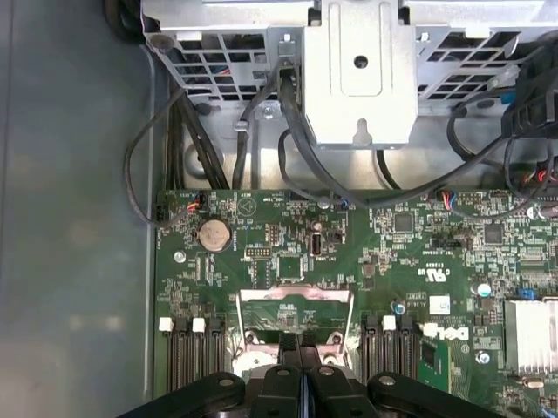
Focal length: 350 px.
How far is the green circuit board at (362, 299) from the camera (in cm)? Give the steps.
True size ≈ 22.6 cm
Endpoints: (155, 288), (504, 307)
Size in the image = √((504 − 155)² + (307 − 288)²) = 350 px
Distance from the camera = focal length × true size / size in the image = 350 × 22.6 / 350 = 22.6 cm
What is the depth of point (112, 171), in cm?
17.6
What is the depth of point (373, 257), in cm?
22.3
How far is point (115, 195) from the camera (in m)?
0.18
